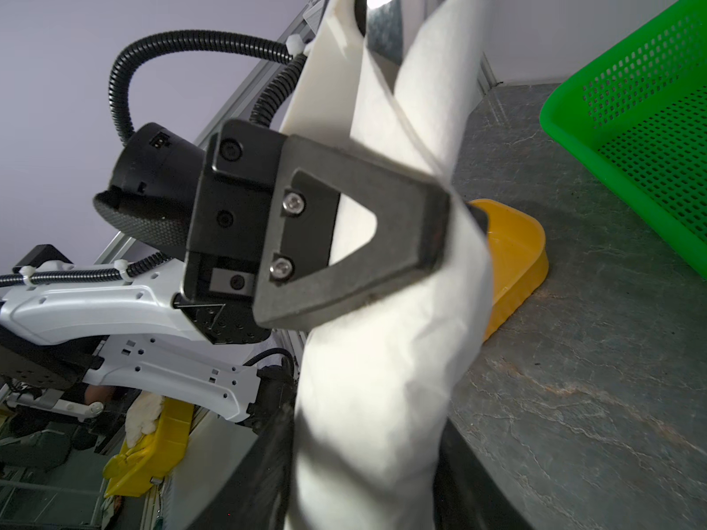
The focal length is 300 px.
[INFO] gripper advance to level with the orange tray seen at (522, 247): 33.0cm
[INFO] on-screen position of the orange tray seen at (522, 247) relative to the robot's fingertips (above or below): above
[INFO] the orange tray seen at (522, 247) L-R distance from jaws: 24.4cm to the right
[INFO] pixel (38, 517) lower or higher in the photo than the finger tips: lower
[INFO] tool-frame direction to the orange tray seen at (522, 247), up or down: down
